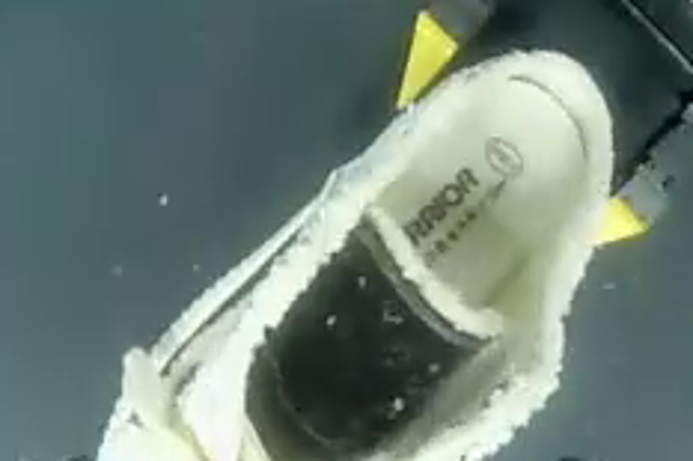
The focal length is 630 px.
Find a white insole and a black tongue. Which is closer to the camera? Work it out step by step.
White insole: pixel (483, 200), depth ≈ 23.1 cm
Black tongue: pixel (355, 361), depth ≈ 18.5 cm
Compare the depths: 18.5 < 23.1
Closer: black tongue
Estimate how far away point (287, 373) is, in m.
0.190
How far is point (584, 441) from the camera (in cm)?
25.9
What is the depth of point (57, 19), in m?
0.255
